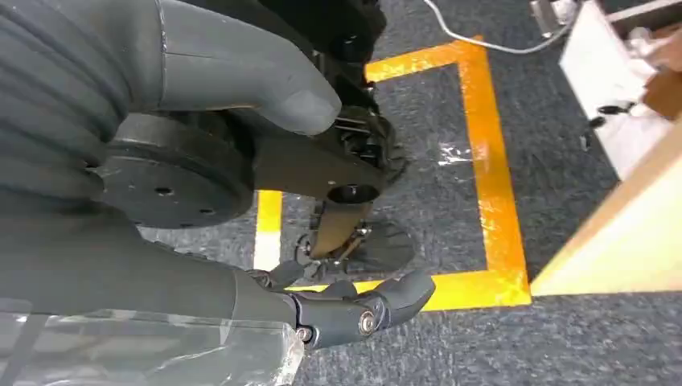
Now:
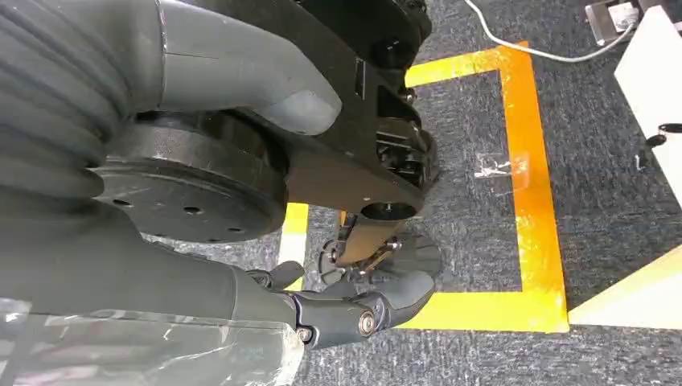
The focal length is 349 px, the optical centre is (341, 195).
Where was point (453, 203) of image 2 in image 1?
[420, 191]
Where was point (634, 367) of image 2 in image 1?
[589, 330]
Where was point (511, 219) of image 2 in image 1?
[474, 203]
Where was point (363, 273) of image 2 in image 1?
[337, 263]
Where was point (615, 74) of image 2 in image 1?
[560, 63]
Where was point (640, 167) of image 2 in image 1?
[586, 148]
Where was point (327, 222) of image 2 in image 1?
[301, 217]
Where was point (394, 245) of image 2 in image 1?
[363, 231]
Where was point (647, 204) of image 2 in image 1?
[593, 182]
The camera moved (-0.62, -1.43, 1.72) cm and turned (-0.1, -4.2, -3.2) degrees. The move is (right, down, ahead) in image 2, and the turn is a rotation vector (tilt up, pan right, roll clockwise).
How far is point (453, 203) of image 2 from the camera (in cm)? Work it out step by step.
In image 1: (420, 191)
Lens distortion: small
Without the rotation = (420, 191) rotated by (0.1, 4.2, 3.2) degrees = (448, 196)
Disparity in y = 196 - 203 = -7 px, too small to triangulate
Depth by eye ≈ 68.3 cm
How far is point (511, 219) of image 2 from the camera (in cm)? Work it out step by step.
In image 1: (474, 203)
Lens distortion: small
Without the rotation = (474, 203) rotated by (0.1, 4.2, 3.2) degrees = (504, 211)
Disparity in y = 211 - 219 = -8 px, too small to triangulate
Depth by eye ≈ 63.2 cm
